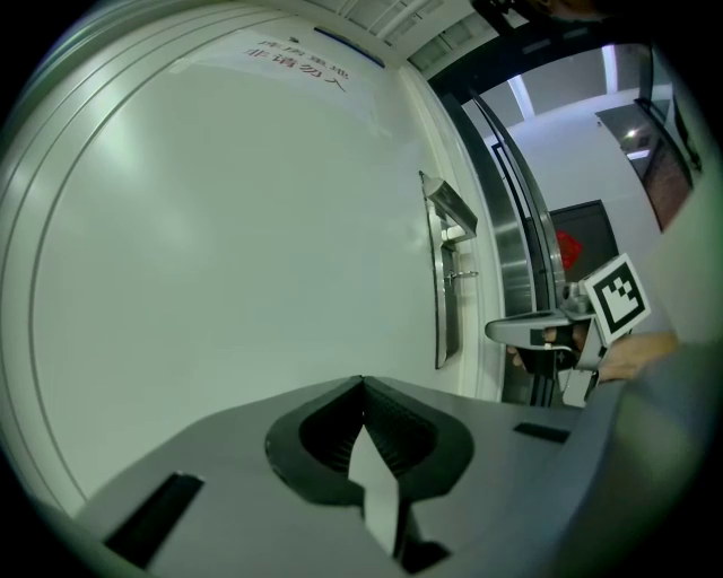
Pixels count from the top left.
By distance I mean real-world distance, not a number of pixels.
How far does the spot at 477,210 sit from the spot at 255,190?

41.0 centimeters.

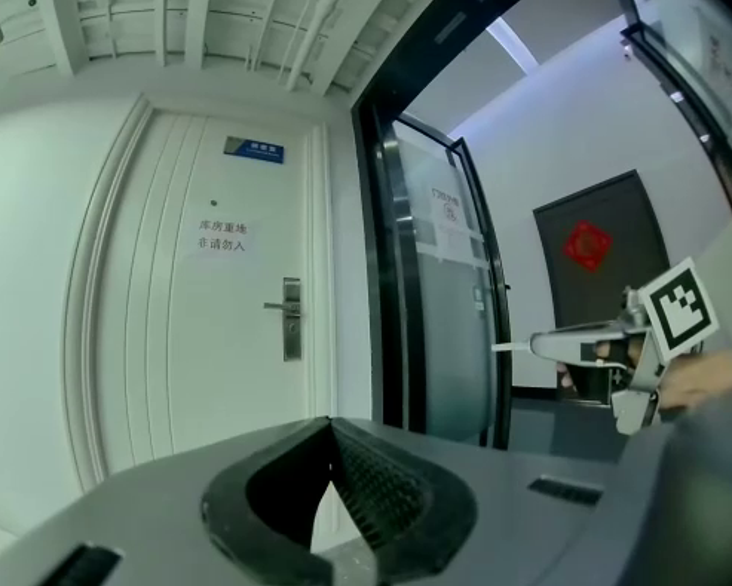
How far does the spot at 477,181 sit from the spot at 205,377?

218.0 centimeters.

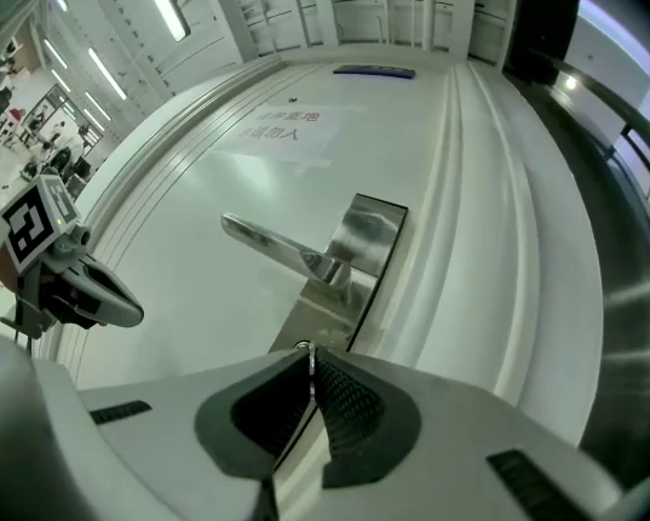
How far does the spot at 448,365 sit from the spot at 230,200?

35.7 centimeters.

